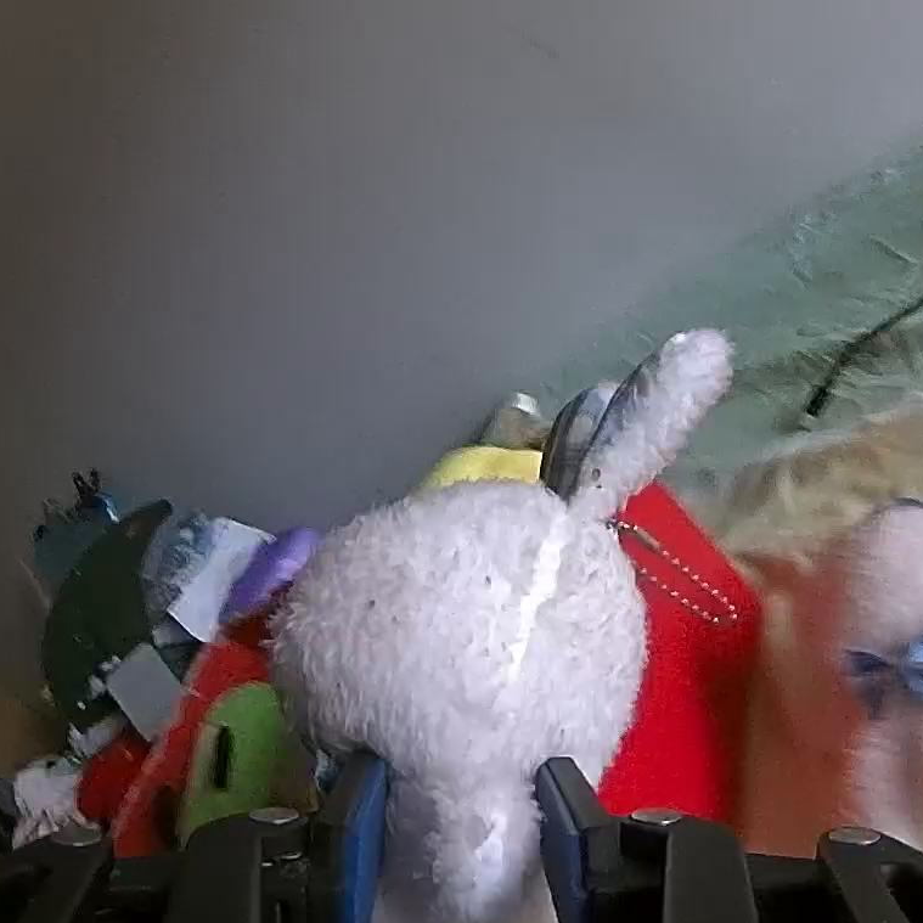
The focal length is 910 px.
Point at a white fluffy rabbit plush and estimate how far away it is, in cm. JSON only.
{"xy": [465, 630], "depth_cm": 13.2}
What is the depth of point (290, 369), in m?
0.913
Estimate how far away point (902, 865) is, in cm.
7.9
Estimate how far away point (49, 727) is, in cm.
137.2
